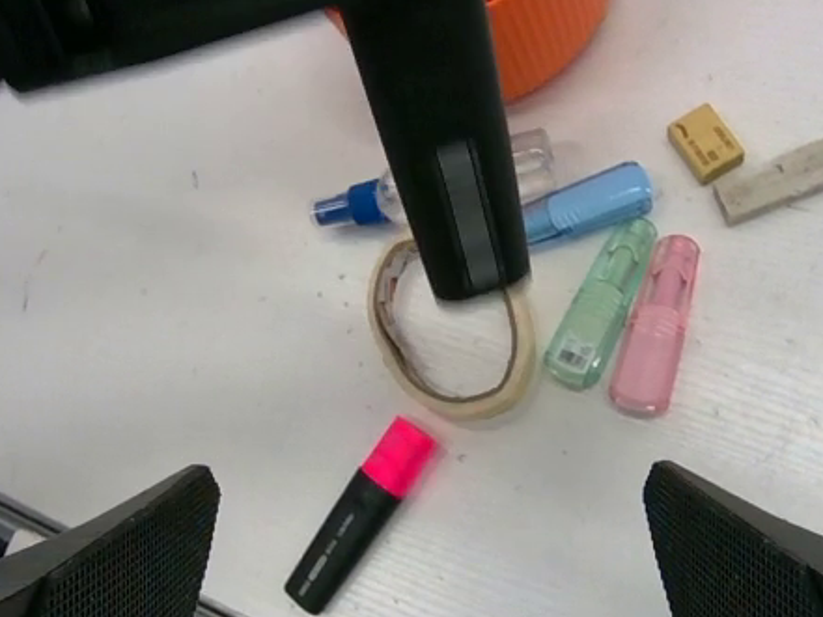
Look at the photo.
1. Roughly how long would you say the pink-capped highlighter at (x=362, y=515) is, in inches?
About 4.1 in, I think.
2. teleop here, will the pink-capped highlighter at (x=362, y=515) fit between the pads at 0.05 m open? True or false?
True
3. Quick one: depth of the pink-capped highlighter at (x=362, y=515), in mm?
It's 353 mm away.
